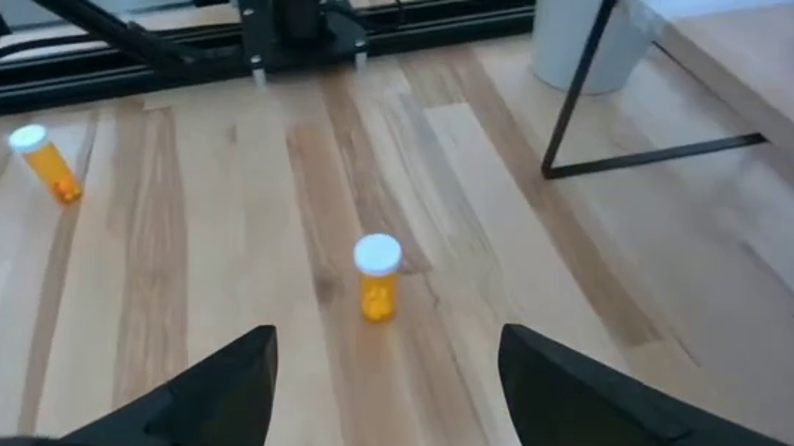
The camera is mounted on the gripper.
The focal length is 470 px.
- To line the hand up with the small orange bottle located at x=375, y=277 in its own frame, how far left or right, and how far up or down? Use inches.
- right: 0.3 inches / down: 1.8 inches
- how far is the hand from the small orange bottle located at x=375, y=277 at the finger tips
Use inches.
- 6.4 inches
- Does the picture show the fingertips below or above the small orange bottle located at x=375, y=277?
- below
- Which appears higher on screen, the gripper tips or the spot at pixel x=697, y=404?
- the gripper tips
